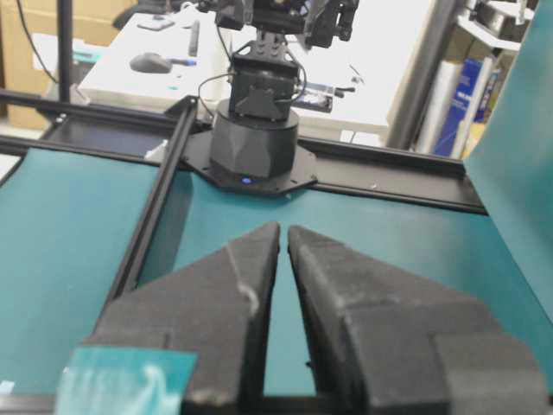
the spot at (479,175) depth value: 99.5 centimetres
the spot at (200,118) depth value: 102.9 centimetres
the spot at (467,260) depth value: 76.4 centimetres
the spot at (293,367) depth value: 53.0 centimetres
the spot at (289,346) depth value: 55.4 centimetres
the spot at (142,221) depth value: 64.4 centimetres
